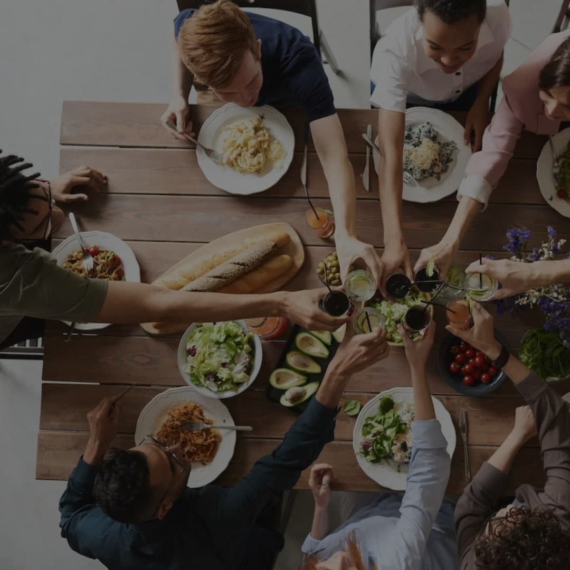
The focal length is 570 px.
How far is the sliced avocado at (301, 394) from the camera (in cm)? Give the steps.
Edges: (279, 401), (318, 386)
Physical span ≈ 15.7 cm
Apparent span = √((318 - 279)² + (401 - 386)²) = 42 px
Distance from the camera = focal length × physical span / apparent span = 570 × 15.7 / 42 = 213.1 cm
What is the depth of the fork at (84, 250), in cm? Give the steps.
Edges: (72, 212), (90, 271)
Physical span ≈ 24.1 cm
Apparent span = √((90 - 72)² + (271 - 212)²) = 62 px
Distance from the camera = focal length × physical span / apparent span = 570 × 24.1 / 62 = 221.6 cm
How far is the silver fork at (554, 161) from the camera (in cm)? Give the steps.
Edges: (551, 136), (557, 182)
Physical span ≈ 17.8 cm
Apparent span = √((557 - 551)² + (182 - 136)²) = 46 px
Distance from the camera = focal length × physical span / apparent span = 570 × 17.8 / 46 = 220.6 cm
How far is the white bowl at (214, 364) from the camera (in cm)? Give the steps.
Edges: (177, 359), (262, 359)
Physical span ≈ 32.0 cm
Apparent span = 262 - 177 = 85 px
Distance from the camera = focal length × physical span / apparent span = 570 × 32.0 / 85 = 214.6 cm
